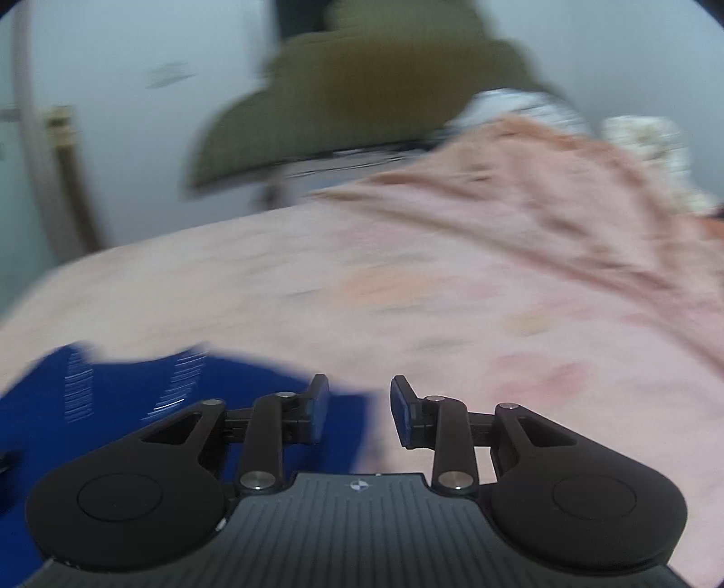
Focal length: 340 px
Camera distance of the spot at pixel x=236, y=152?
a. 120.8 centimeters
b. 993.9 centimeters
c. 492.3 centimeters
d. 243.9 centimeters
a
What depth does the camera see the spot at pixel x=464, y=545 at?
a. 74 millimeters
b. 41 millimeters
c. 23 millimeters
b
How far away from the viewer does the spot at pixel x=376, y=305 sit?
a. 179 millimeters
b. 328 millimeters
b
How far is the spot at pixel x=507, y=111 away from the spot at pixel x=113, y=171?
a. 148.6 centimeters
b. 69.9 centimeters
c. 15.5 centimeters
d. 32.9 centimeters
a
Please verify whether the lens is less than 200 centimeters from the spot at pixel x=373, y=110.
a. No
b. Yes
b
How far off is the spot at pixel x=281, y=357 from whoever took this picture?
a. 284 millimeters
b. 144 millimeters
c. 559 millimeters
a
